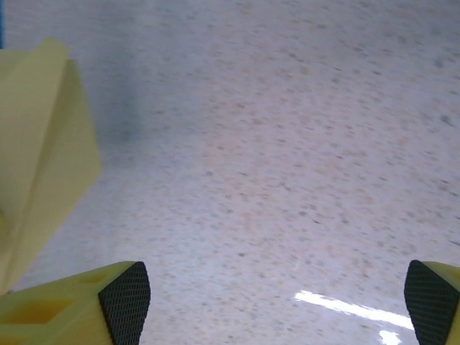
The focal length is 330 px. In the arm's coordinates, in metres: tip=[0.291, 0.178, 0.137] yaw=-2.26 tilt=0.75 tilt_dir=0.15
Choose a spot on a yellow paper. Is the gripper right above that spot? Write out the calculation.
Yellow paper: at (49, 158)
Where the gripper would land: (400, 213)
Error right in the image ≈ -0.229 m
Error up in the image ≈ 0.038 m
Image right, in the arm's axes = (cos(yaw), sin(yaw)) = (cos(-2.26), sin(-2.26)) = (-0.636, -0.772)
Image up, in the arm's axes = (-sin(yaw), cos(yaw)) = (0.772, -0.636)
Move = error right · image right + error up · image up = -0.229 · (-0.636, -0.772) + 0.038 · (0.772, -0.636) = (0.175, 0.153) m
Goal = tip + move = (0.291, 0.178) + (0.175, 0.153) = (0.466, 0.331) m
Length of the move = √(0.175² + 0.153²) = 0.232 m
Lined up (within 0.02 m)? 0.232 ≥ 0.02, so no
